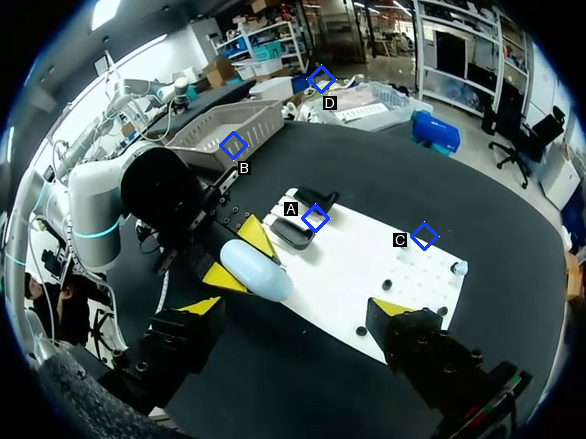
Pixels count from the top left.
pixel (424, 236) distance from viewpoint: 22.8 cm.
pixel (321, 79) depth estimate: 269.3 cm.
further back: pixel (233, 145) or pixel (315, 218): Pixel (233, 145).
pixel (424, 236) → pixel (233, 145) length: 39.5 cm.
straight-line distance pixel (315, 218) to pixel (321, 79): 365.6 cm.
